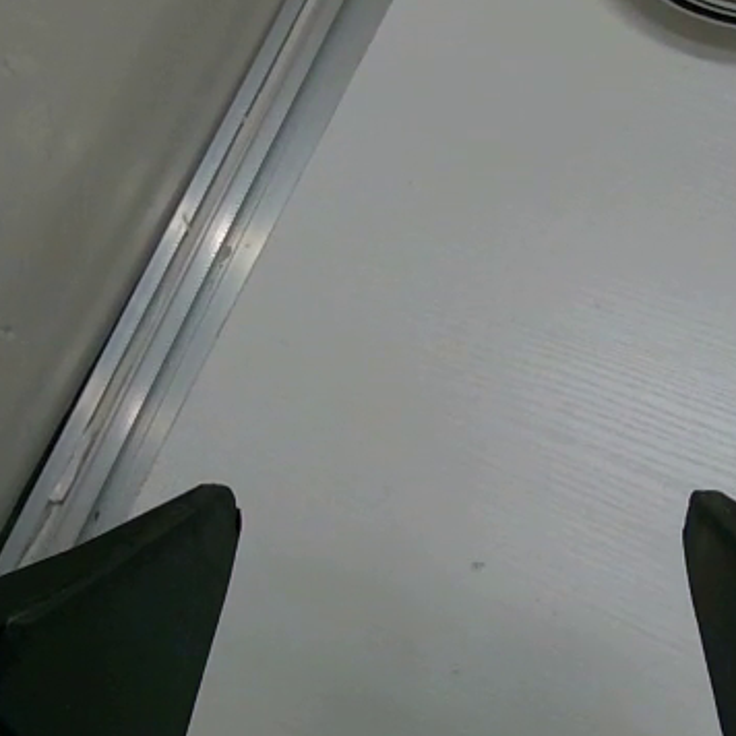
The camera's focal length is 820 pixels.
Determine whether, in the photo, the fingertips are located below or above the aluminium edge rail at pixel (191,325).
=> Below.
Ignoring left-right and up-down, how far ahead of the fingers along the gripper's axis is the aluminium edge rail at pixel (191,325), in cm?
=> 19.4
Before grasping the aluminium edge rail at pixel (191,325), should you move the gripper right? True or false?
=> False.
